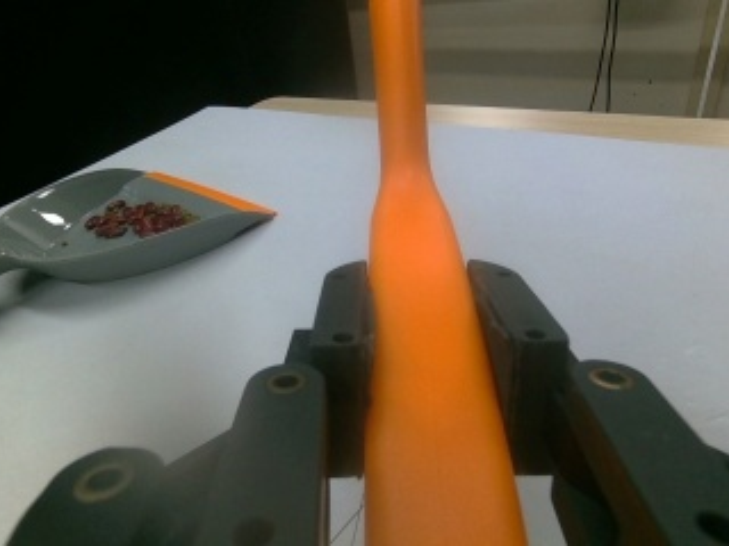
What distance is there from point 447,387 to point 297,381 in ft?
0.082

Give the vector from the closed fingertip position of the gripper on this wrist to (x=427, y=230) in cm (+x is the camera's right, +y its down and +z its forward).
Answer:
(0.5, -1.9, 1.3)

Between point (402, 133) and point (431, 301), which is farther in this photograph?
point (402, 133)

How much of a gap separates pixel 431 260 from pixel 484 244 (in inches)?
6.92

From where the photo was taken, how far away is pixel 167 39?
102.6 centimetres

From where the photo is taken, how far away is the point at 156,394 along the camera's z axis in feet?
0.750

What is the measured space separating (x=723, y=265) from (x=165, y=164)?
449 millimetres

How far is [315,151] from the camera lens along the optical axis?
1.438 feet

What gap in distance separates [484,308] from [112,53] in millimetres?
1083

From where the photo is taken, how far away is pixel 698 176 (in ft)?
0.971

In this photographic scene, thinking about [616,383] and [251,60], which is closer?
[616,383]

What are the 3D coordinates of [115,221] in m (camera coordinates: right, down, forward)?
(-0.191, -0.039, 0.379)

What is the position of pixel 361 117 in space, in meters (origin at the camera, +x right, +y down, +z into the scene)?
(-0.003, -0.170, 0.540)

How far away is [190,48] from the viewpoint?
106.5 centimetres

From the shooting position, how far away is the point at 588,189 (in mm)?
306

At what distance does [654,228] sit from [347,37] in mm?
1324

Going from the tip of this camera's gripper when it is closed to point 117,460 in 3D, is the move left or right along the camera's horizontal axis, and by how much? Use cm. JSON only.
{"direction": "left", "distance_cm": 4.1}

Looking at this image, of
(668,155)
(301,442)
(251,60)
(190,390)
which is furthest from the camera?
(251,60)

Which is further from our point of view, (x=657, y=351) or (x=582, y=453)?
(x=657, y=351)

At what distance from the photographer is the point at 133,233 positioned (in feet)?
1.192

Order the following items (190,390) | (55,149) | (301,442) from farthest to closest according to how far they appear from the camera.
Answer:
1. (55,149)
2. (190,390)
3. (301,442)

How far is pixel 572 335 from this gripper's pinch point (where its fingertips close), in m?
0.129

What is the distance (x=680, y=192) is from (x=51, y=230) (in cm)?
44.5

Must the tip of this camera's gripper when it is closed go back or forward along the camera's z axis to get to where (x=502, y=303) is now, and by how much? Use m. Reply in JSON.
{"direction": "back", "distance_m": 0.024}

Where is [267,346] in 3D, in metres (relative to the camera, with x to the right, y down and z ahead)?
(-0.047, 0.036, 0.241)

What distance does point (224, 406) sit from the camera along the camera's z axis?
0.216m

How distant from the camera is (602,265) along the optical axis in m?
0.245
